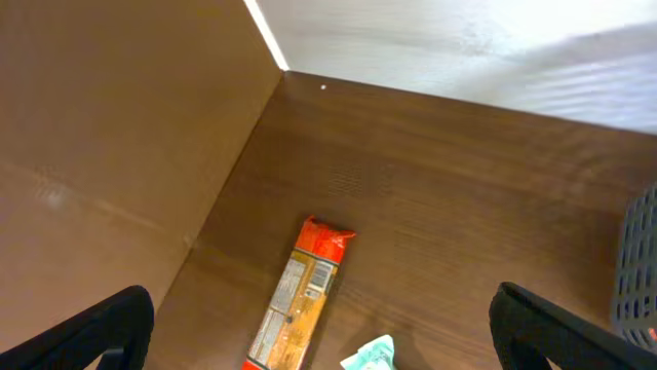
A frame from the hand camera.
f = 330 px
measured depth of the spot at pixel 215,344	21.8 inches
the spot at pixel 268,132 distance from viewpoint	28.1 inches
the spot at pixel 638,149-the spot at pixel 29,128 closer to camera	The spot at pixel 29,128
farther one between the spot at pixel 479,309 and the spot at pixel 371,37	The spot at pixel 371,37
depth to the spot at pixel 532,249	19.9 inches
